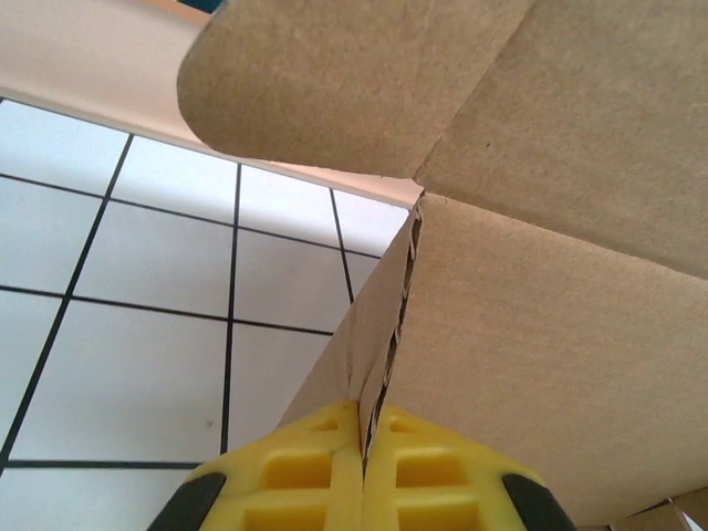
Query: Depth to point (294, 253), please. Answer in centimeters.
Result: Maybe 38.0 centimetres.
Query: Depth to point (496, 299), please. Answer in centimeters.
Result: Maybe 10.3 centimetres.
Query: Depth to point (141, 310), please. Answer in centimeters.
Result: Maybe 28.1 centimetres.
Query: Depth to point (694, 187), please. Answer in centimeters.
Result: Maybe 8.0 centimetres.
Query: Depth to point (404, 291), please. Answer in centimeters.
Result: Maybe 8.4 centimetres.
